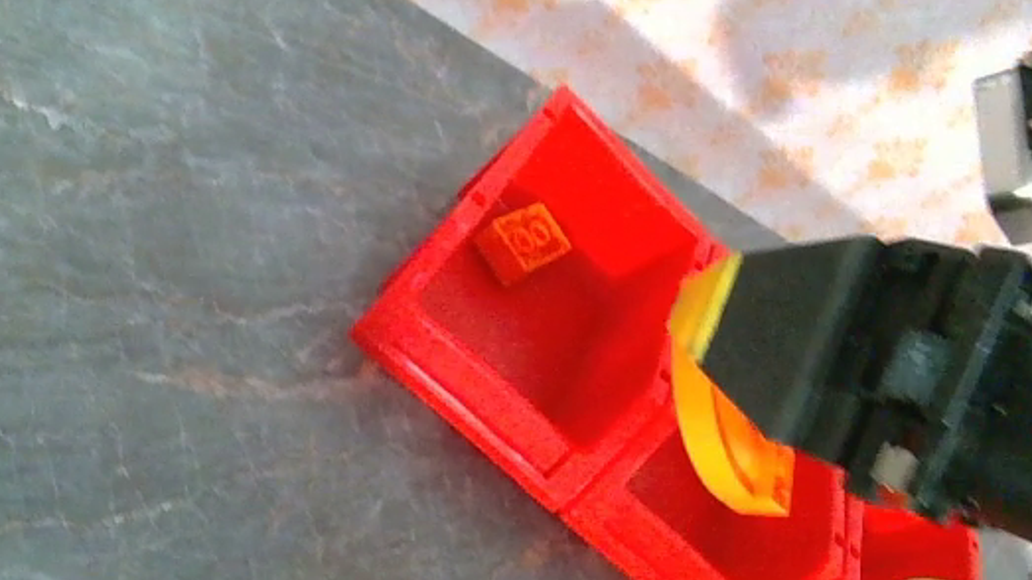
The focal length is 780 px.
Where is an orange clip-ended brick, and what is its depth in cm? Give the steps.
Position in the image: (521, 241)
Edge pixels: (506, 214), (536, 268)
Size in the image = √((536 - 506)² + (268 - 214)²) = 62 px
Actual size ≈ 3.3 cm
Distance from the camera = focal length × actual size / size in the image = 780 × 3.3 / 62 = 41.5 cm
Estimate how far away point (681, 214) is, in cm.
42.5
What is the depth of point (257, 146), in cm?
36.8
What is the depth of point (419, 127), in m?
0.45
